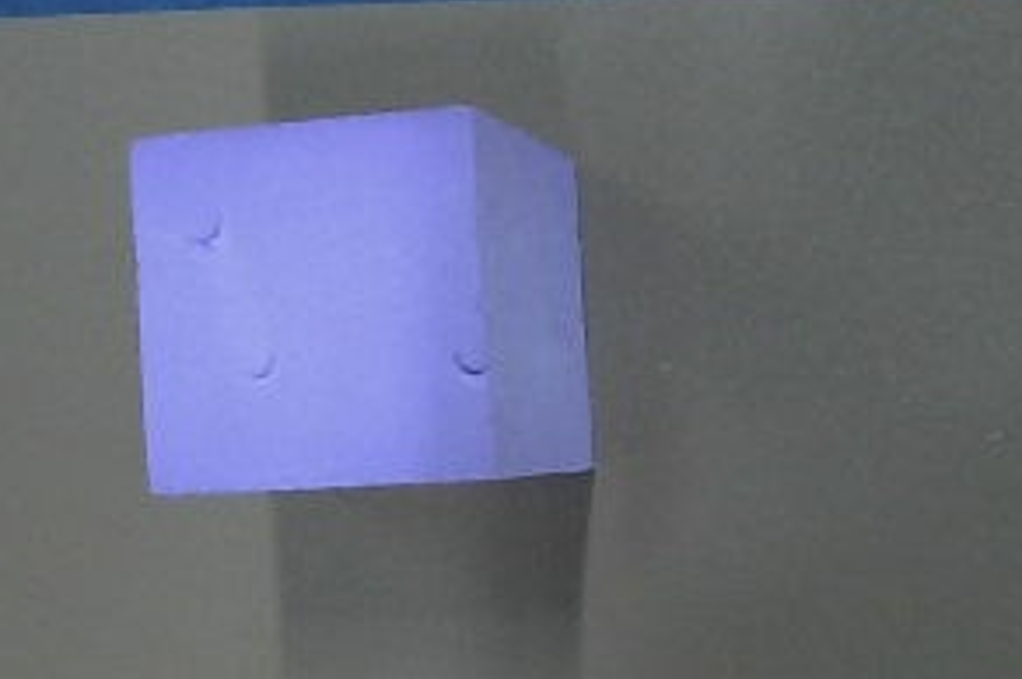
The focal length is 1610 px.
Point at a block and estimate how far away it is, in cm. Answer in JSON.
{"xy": [358, 285], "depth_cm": 26.4}
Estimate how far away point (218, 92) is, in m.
0.33
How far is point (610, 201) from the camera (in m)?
0.32
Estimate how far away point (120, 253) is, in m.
0.34
